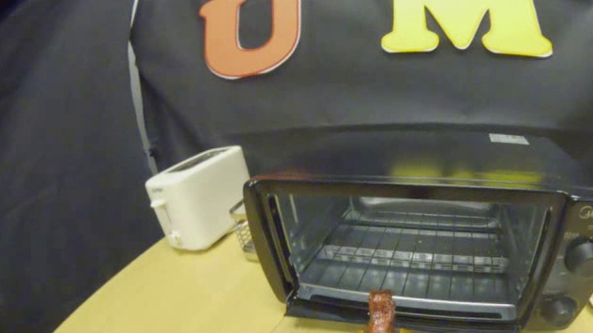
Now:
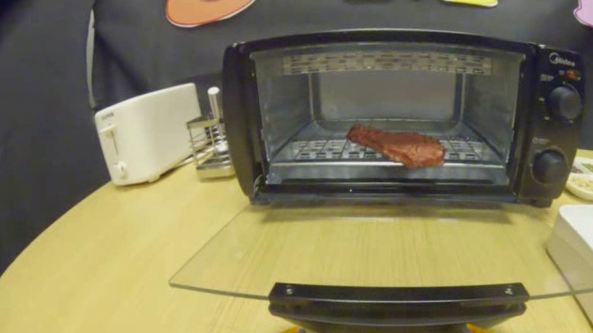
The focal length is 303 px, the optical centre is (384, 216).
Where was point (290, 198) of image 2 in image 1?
[317, 315]
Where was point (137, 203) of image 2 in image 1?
[192, 269]
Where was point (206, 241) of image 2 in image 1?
out of view
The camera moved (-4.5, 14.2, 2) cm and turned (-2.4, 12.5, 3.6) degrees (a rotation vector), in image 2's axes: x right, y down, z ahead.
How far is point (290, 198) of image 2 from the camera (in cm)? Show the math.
Match in image 1: (317, 315)
Lens distortion: too large to triangulate
Estimated depth ≈ 28.5 cm
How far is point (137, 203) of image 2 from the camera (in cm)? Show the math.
Match in image 1: (192, 269)
Lens distortion: too large to triangulate
Estimated depth ≈ 33.2 cm
